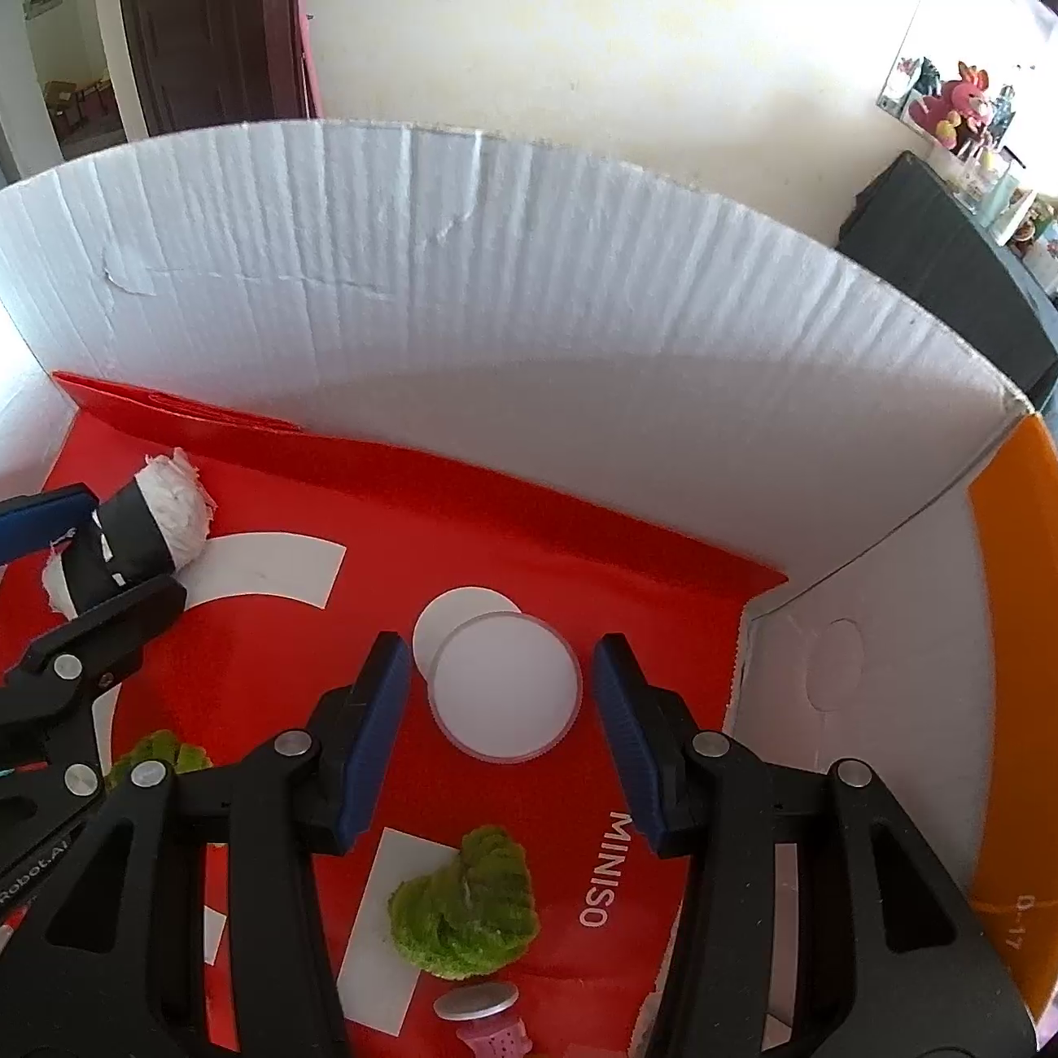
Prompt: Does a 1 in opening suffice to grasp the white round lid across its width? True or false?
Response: False.

